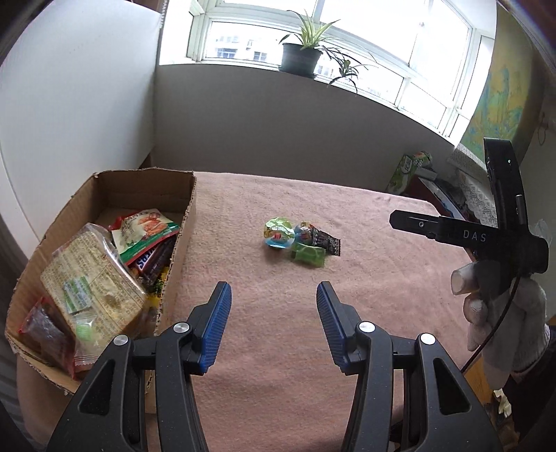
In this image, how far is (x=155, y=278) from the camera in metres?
0.182

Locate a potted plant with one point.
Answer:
(300,57)

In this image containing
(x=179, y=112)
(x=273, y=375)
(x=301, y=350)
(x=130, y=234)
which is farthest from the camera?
(x=179, y=112)

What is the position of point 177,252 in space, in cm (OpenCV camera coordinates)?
(-8.1, 1.8, 16.6)

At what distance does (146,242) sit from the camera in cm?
19.4

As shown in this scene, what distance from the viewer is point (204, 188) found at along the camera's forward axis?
0.326 m

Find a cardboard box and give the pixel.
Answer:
(180, 243)

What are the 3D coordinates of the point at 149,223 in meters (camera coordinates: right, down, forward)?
(-0.142, -0.009, 0.215)

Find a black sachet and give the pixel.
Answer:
(326, 240)

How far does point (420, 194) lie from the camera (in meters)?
0.795

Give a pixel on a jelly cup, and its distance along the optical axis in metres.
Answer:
[278,233], 0.265 metres

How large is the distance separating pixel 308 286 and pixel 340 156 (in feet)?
2.483

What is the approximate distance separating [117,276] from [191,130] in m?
0.688

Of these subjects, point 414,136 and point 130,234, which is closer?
point 130,234

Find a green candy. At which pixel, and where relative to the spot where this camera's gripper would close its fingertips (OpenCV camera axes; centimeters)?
(309, 255), offset (4.4, -0.4, 13.3)

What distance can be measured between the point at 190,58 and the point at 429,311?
61.06 inches

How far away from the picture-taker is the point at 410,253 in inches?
12.62

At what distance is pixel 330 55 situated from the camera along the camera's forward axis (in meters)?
0.467

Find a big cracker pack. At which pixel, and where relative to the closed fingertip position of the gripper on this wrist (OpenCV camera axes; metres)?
(93, 278), offset (-0.147, 0.004, -0.005)

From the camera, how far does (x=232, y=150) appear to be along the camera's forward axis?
0.757 metres

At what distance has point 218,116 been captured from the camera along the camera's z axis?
655mm

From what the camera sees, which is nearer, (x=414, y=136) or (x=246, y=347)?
(x=246, y=347)

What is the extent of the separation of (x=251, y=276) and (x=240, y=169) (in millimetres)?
666
